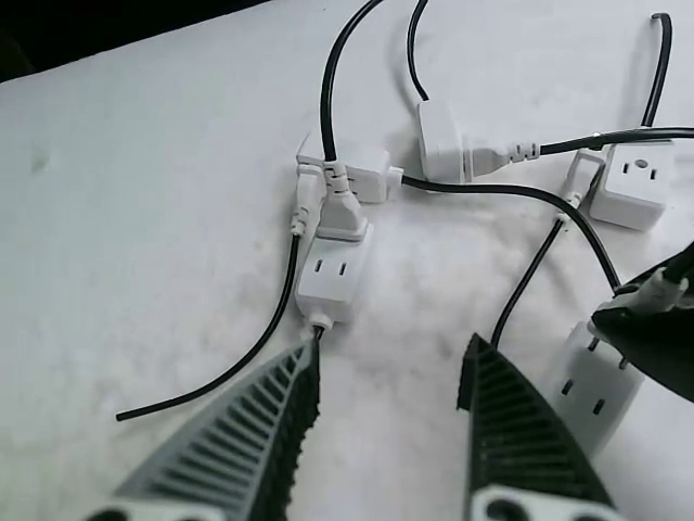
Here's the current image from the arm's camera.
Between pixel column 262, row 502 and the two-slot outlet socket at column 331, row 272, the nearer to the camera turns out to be pixel column 262, row 502.
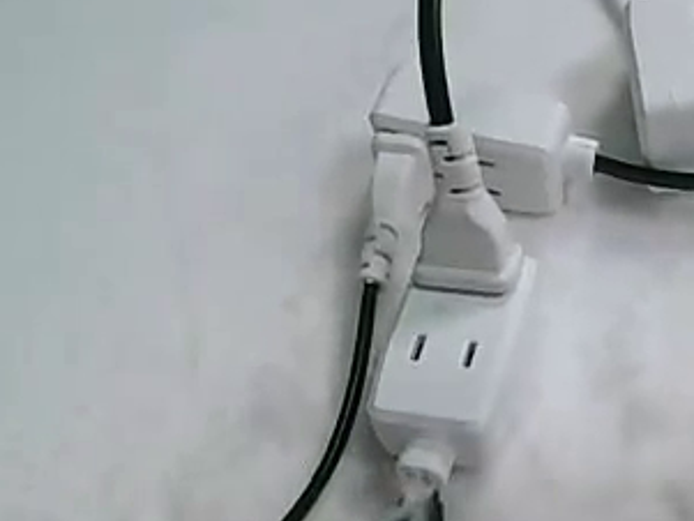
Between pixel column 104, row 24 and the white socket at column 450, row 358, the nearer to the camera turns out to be the white socket at column 450, row 358.
